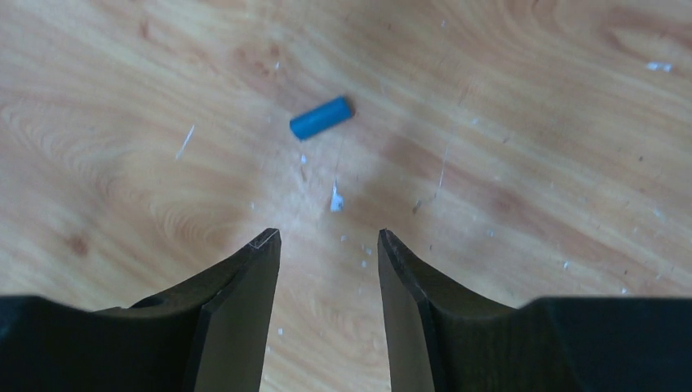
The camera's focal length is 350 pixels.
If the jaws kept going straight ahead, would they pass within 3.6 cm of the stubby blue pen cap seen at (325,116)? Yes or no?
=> Yes
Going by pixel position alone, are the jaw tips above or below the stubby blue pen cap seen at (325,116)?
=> In the picture, the jaw tips are below the stubby blue pen cap seen at (325,116).
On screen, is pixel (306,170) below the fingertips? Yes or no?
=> No.
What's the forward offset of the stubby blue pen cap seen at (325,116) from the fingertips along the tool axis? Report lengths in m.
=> 0.062 m or so.
